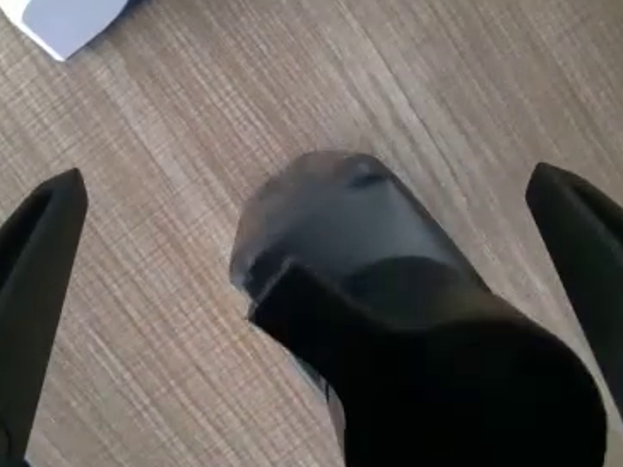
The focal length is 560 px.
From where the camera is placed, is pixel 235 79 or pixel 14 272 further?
pixel 235 79

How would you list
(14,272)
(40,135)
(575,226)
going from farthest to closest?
(40,135) → (575,226) → (14,272)

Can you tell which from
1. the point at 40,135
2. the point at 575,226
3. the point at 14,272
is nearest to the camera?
the point at 14,272

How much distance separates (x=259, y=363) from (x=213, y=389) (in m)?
0.019

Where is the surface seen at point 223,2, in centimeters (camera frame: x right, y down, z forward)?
(-3.0, -7.8, 18.3)

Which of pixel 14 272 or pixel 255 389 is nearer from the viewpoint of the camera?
pixel 14 272

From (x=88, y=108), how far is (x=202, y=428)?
0.121 meters

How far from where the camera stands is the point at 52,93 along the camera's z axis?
18.0 centimetres

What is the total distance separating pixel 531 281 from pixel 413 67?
0.087m

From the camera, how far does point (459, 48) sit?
7.63 inches

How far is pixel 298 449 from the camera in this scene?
0.206 m

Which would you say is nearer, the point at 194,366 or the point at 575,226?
the point at 575,226

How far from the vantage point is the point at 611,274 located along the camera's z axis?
99mm

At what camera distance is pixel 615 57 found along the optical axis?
20.0 cm

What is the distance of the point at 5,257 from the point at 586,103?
191mm

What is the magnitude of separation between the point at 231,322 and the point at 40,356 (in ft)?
0.346

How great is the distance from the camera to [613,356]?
0.101 m

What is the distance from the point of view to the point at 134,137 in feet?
0.607

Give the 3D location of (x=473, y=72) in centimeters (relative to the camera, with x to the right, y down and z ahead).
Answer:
(5.5, -5.6, 19.5)

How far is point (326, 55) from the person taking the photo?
189 millimetres

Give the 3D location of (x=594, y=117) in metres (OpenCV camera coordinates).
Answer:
(0.098, -0.041, 0.202)

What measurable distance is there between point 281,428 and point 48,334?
12.5cm

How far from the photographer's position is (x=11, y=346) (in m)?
0.081
